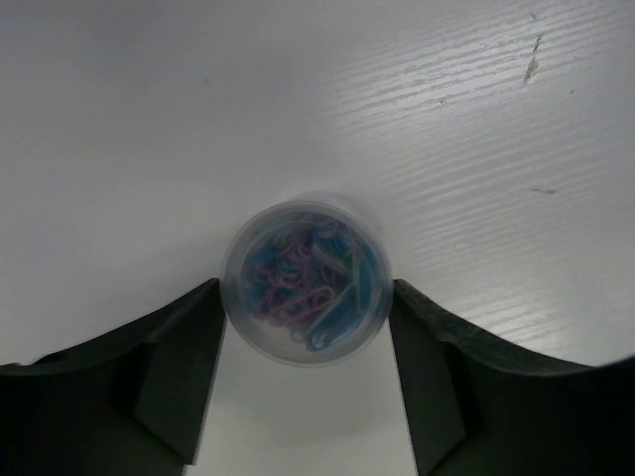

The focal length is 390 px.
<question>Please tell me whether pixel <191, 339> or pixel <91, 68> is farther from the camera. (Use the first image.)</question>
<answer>Pixel <91, 68>.</answer>
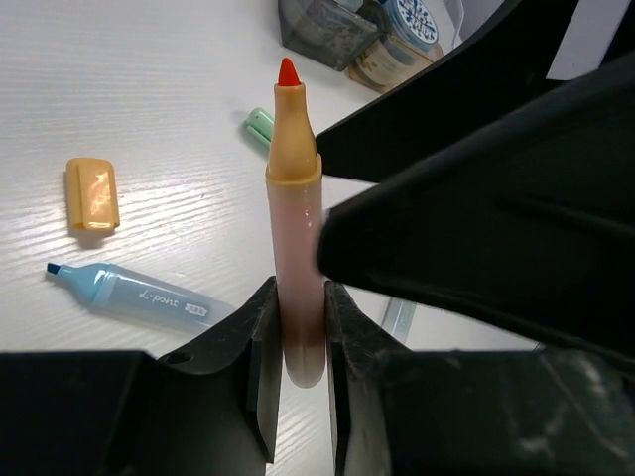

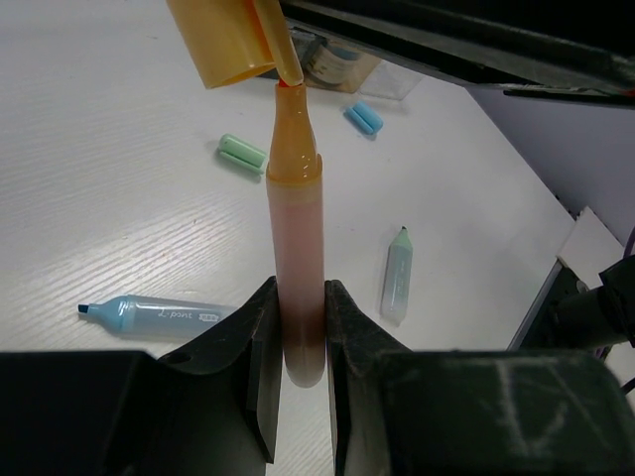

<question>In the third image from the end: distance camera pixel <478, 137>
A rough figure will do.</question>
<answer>163 mm.</answer>
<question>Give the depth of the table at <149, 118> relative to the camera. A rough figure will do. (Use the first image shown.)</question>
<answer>177 mm.</answer>
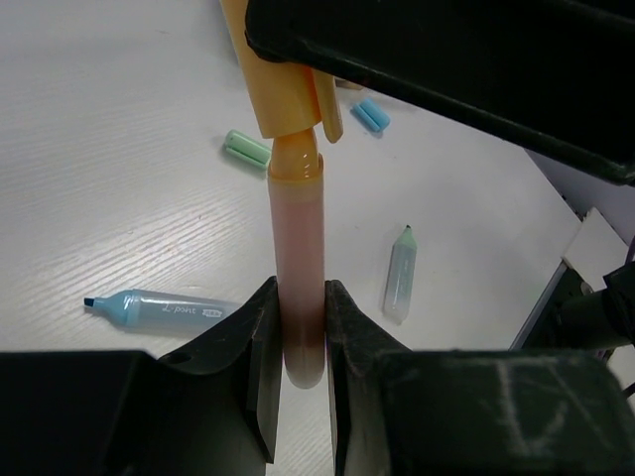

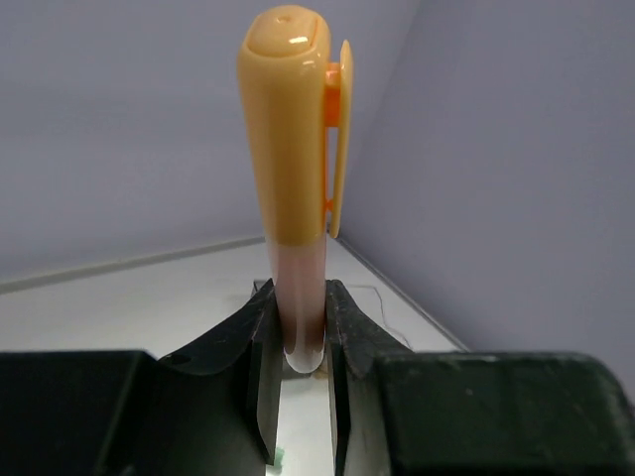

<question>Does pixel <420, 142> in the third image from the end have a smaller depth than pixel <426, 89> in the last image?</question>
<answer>Yes.</answer>
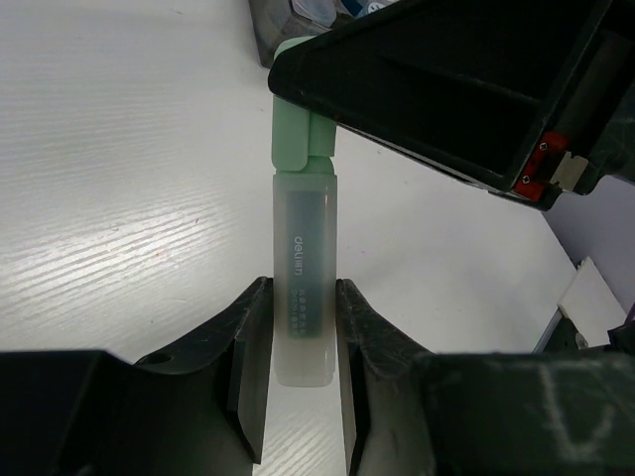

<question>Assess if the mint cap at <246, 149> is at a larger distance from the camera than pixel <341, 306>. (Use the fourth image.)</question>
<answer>Yes.</answer>
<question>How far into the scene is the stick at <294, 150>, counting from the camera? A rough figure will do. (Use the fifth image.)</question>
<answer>73 mm.</answer>
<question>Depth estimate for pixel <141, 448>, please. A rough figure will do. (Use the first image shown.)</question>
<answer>82 mm.</answer>
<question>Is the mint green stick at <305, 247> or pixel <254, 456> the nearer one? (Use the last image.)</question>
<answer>Pixel <254, 456>.</answer>
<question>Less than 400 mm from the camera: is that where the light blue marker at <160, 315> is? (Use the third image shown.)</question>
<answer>Yes.</answer>
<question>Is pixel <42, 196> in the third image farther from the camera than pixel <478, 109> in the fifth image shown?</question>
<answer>No.</answer>
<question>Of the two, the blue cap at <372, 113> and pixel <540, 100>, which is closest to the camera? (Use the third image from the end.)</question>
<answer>Pixel <540, 100>.</answer>
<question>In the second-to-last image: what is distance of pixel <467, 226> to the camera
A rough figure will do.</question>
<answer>797 mm.</answer>
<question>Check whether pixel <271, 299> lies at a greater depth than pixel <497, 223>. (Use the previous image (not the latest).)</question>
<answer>No.</answer>
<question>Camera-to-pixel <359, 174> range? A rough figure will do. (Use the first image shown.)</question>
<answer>171 mm.</answer>
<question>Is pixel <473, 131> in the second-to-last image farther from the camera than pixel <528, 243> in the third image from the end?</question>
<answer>Yes.</answer>
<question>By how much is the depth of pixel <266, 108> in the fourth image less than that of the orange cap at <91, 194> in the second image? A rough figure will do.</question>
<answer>120 mm.</answer>
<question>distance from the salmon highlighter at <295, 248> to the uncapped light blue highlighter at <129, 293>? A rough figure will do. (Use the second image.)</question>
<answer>142 mm.</answer>
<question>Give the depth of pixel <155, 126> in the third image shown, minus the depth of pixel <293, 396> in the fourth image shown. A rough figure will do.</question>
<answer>211 mm.</answer>
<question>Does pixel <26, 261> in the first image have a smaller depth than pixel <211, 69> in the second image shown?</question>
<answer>Yes.</answer>
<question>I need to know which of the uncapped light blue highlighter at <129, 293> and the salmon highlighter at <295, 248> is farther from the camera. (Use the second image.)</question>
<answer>The uncapped light blue highlighter.</answer>
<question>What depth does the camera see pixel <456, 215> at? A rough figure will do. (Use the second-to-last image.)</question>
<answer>809 mm.</answer>
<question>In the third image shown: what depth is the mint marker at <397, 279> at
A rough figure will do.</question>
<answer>359 mm.</answer>
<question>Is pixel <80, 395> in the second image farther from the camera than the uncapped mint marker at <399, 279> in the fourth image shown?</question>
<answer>No.</answer>
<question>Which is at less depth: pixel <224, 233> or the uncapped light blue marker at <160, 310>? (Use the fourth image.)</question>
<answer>The uncapped light blue marker at <160, 310>.</answer>
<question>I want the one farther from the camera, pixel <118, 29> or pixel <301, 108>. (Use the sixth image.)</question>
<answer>Pixel <118, 29>.</answer>
